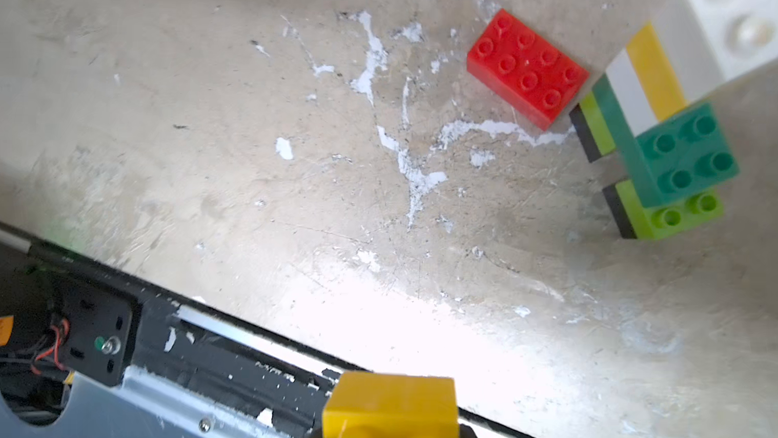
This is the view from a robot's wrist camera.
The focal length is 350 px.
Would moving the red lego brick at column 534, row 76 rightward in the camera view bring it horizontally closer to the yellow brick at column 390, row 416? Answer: no
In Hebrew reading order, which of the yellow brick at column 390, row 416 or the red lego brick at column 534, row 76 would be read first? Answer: the red lego brick
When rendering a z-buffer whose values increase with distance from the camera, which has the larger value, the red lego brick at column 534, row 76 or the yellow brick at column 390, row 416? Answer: the red lego brick
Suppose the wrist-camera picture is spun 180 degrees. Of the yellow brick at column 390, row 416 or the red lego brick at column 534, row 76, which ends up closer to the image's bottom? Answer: the red lego brick
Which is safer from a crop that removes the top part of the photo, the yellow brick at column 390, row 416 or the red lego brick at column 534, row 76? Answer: the yellow brick
